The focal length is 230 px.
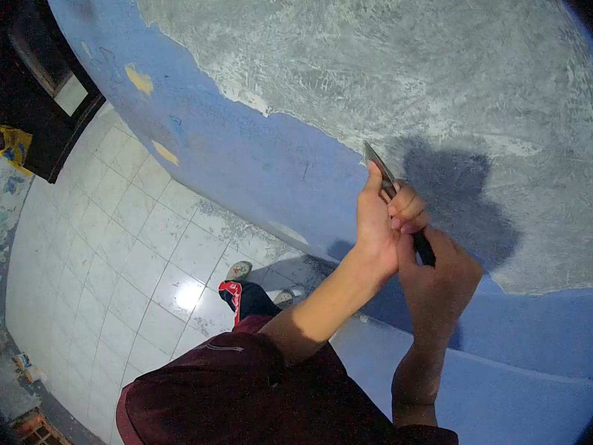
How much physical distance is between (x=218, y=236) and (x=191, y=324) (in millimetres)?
612

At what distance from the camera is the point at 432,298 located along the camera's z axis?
7.78 inches

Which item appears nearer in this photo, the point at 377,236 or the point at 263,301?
the point at 377,236

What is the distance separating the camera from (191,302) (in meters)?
1.291

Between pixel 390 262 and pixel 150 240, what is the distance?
156.4 centimetres

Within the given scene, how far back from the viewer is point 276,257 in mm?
1476

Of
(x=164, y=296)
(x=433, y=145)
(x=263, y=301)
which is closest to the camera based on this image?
(x=433, y=145)

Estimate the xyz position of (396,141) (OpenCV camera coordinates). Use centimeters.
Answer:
(12.0, -9.8, 24.2)

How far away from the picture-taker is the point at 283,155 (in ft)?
1.377

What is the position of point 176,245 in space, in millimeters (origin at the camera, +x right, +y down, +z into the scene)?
(-795, 151, 1360)

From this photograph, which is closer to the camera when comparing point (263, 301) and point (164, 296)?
point (263, 301)

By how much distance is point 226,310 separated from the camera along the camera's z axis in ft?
4.309

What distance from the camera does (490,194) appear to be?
20.8cm

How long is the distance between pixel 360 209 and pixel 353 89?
5.27 inches

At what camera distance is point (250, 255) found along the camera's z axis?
1440 millimetres

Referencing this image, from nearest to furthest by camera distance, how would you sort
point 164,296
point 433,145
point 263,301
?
point 433,145
point 263,301
point 164,296

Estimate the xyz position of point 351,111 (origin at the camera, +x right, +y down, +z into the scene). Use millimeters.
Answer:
(64, -129, 238)

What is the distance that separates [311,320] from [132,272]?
1538 millimetres

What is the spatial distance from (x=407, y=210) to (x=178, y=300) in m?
1.467

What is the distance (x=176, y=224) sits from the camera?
139.0cm

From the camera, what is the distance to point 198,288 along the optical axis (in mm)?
1325

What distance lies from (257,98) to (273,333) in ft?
1.145
